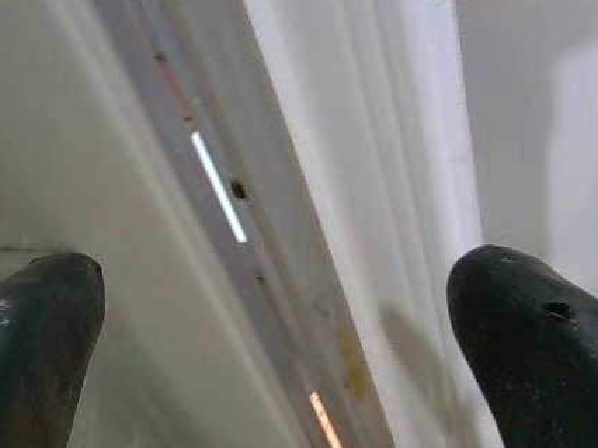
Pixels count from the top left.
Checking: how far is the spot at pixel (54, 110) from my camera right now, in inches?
9.9 inches
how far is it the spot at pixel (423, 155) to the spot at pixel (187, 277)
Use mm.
169 millimetres
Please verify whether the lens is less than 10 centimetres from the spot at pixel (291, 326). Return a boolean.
false
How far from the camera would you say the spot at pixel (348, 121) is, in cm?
18.4 centimetres
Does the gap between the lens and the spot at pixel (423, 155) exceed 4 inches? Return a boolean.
true
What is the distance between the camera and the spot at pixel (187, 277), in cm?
30.2 centimetres
